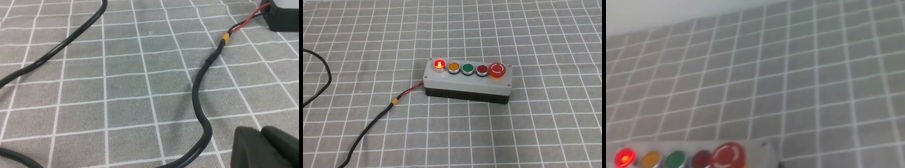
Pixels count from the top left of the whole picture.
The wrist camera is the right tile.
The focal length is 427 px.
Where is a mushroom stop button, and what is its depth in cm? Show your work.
Pixel: (728, 157)
Edge pixels: (710, 159), (746, 159)
Size in pixels = 746 - 710 = 36 px
Actual size ≈ 3.7 cm
Distance from the camera = focal length * actual size / size in pixels = 427 * 3.7 / 36 = 43.9 cm
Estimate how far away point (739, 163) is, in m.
0.44
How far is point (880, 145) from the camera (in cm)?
50.3
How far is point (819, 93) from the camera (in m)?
0.59
